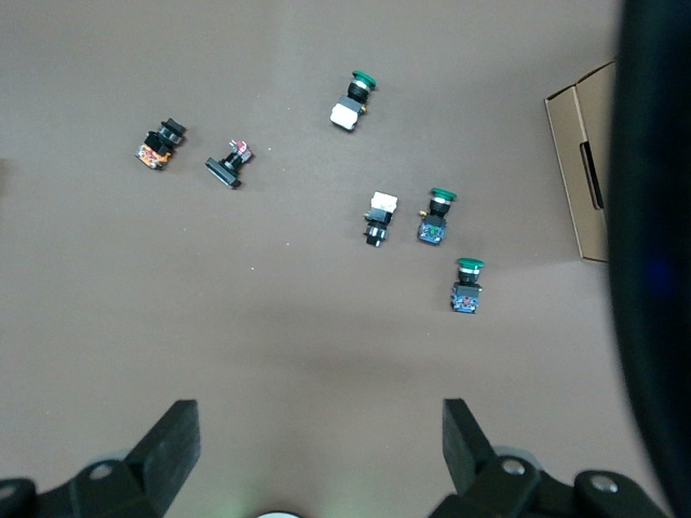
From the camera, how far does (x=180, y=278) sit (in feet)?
2.158

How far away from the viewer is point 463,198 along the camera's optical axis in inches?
24.56

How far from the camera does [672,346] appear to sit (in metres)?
0.350

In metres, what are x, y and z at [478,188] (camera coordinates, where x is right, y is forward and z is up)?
(0.195, 0.621, 0.108)

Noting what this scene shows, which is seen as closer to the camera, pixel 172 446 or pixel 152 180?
pixel 172 446

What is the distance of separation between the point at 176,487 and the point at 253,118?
578mm

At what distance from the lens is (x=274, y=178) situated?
634 mm

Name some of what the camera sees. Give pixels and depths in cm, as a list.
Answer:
- cardboard box [583, 174]: 55.4 cm
- green-capped push buttons [437, 221]: 60.8 cm

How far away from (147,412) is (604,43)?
2.952ft

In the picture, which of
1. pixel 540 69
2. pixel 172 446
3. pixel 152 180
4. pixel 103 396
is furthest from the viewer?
pixel 103 396

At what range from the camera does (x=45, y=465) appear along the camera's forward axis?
2.307ft

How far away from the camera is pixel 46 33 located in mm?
624

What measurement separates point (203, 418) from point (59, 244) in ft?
1.187

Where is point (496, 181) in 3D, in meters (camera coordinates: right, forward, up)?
(0.220, 0.619, 0.117)

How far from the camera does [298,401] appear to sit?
0.671m

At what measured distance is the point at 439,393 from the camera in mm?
659

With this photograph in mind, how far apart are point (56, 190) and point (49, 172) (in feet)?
0.099

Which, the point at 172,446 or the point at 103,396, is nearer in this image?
the point at 172,446
